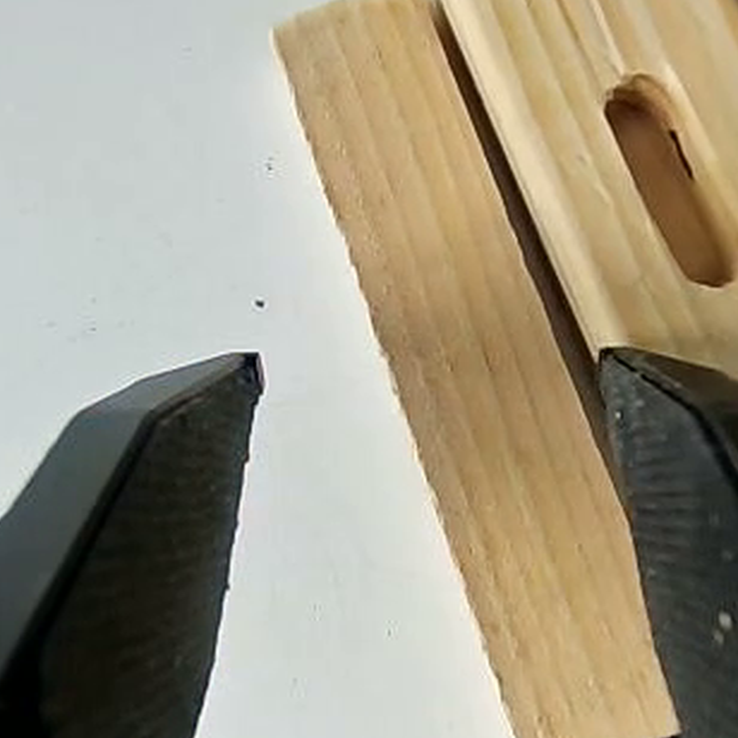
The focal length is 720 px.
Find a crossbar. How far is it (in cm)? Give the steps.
Position in the image: (454, 422)
Endpoints: (418, 445), (577, 390)
Span in pixels = sqrt((577 - 418)^2 + (445 - 390)^2) = 168 px
Real span: about 2.5 cm
Distance from the camera = focal length * real span / span in pixels = 720 * 2.5 / 168 = 10.7 cm
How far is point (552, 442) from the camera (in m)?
0.11
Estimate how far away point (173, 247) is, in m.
0.13
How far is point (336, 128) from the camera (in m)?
0.12
